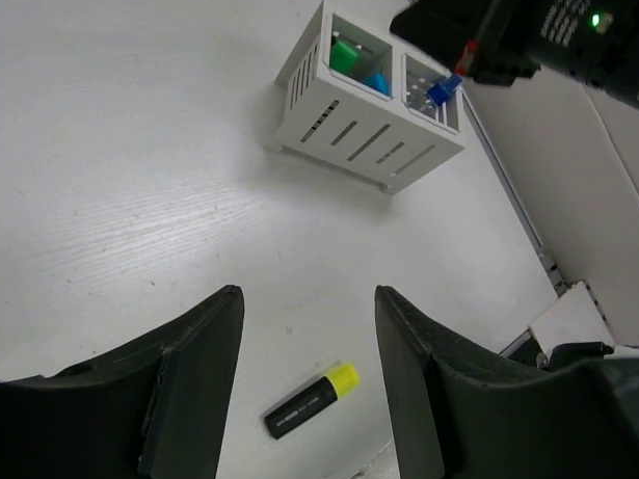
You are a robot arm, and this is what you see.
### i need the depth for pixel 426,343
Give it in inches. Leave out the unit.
3.5

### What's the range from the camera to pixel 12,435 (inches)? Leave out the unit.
1.8

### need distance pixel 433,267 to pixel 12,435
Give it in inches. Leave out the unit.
21.0

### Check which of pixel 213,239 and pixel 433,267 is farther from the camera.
pixel 433,267

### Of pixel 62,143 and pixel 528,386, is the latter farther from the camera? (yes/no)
No.

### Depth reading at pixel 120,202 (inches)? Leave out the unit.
14.9

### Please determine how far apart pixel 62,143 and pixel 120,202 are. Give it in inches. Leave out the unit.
2.8

